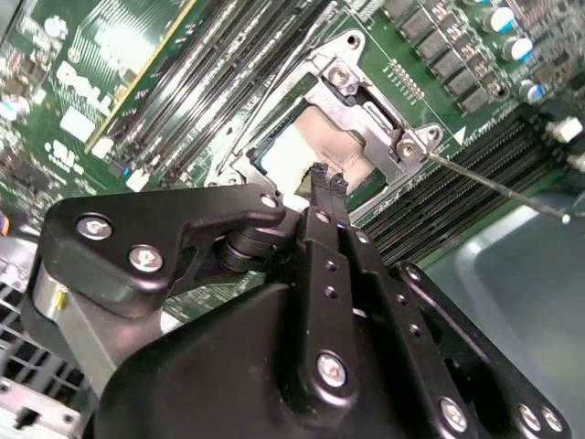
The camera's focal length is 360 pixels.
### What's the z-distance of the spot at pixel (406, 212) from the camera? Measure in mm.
189 millimetres

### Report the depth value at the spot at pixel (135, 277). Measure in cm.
6.6 centimetres

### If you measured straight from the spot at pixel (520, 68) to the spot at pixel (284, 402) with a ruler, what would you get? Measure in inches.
6.4 inches

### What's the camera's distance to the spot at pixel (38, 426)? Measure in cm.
16.1 centimetres

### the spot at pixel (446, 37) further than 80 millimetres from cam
yes

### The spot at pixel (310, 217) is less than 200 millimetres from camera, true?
yes

